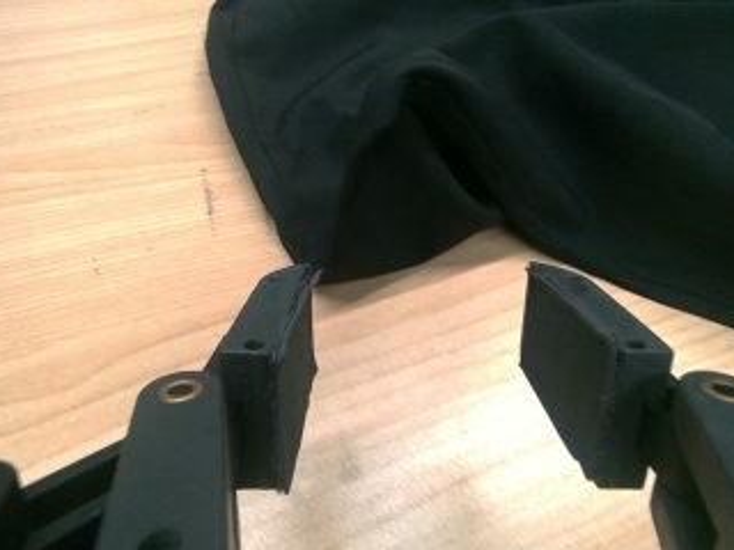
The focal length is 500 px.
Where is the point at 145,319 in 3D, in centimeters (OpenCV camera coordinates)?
(-7.3, 1.5, 16.4)

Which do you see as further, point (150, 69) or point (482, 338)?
point (150, 69)

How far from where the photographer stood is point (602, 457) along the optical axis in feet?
0.251

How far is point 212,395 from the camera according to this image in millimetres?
66

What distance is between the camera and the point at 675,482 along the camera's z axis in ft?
0.217

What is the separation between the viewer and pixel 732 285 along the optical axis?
17.4 cm

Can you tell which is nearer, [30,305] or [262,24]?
[30,305]

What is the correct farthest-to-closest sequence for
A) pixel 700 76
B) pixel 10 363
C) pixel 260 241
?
1. pixel 700 76
2. pixel 260 241
3. pixel 10 363

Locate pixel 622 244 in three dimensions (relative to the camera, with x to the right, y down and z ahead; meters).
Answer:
(0.097, -0.012, 0.188)

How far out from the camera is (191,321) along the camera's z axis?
0.540 feet

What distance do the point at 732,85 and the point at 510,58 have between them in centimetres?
11.3

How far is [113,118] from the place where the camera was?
23.5 cm

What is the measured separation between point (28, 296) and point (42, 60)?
0.557ft

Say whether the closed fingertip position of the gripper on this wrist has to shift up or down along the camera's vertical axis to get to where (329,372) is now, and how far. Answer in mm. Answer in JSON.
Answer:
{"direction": "down", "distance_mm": 23}

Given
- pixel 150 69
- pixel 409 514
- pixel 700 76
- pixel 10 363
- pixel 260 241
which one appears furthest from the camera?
pixel 150 69

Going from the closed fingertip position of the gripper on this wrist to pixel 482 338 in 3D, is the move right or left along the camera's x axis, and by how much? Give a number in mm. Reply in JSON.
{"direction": "right", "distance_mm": 29}

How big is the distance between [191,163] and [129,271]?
0.061 metres

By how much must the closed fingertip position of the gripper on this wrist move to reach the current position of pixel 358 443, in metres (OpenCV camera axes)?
(-0.012, 0.041, 0.029)

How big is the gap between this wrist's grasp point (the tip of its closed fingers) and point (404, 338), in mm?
53

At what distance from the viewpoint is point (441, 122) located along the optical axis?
171 mm

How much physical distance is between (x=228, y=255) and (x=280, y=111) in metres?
0.087

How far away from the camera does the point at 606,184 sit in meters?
0.187

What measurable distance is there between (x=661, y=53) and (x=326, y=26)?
162 mm

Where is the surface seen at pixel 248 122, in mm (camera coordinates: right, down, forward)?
(-53, -69, 224)

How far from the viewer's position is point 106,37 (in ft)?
0.935

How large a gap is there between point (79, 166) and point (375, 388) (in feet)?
0.531

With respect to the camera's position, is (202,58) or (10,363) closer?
(10,363)
